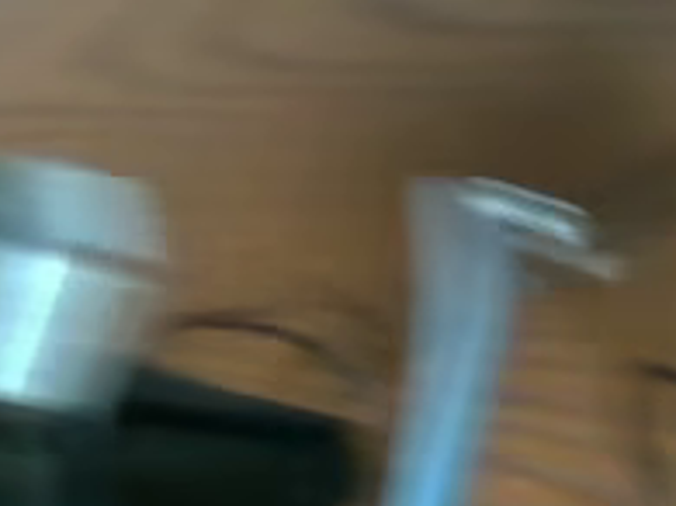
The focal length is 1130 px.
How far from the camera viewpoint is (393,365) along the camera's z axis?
0.511 m

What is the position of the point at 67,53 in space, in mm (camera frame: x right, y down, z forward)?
(-172, -126, 707)

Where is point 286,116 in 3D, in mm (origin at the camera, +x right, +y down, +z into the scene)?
(-28, -71, 592)

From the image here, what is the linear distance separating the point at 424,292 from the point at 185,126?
0.634ft

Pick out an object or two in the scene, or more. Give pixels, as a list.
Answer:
- white cable (417,421)

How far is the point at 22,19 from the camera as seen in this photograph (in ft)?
2.442

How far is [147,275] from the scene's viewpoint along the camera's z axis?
2.010 ft

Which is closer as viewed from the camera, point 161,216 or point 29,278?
point 29,278

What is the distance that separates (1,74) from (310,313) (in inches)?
12.65

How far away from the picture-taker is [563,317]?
1.557 feet

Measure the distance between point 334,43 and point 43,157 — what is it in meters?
0.210

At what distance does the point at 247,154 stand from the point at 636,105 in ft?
0.678

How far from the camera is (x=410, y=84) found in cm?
55.4

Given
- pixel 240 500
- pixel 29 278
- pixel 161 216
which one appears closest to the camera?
pixel 29 278

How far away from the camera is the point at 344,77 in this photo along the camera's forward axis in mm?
577

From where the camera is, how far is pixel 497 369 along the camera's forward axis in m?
0.483

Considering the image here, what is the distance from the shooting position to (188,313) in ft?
1.929
